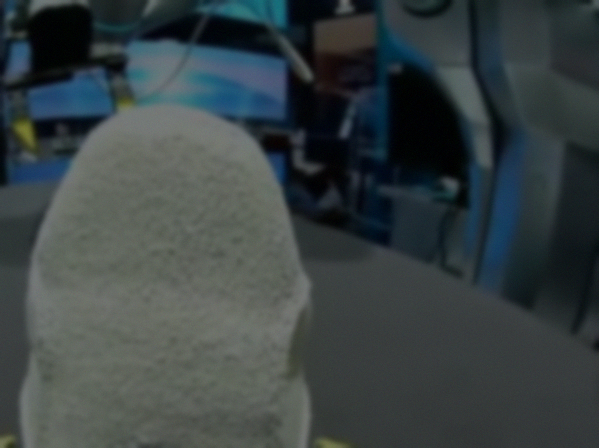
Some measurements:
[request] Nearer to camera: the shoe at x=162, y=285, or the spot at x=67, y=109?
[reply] the shoe at x=162, y=285
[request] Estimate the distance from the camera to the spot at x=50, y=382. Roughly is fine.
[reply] 49 millimetres
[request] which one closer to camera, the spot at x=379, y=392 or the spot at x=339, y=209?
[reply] the spot at x=379, y=392
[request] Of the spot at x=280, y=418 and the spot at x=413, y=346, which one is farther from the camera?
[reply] the spot at x=413, y=346
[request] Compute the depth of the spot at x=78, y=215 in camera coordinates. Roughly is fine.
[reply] 55 millimetres
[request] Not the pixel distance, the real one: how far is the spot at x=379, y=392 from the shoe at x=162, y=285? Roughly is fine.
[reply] 179 millimetres
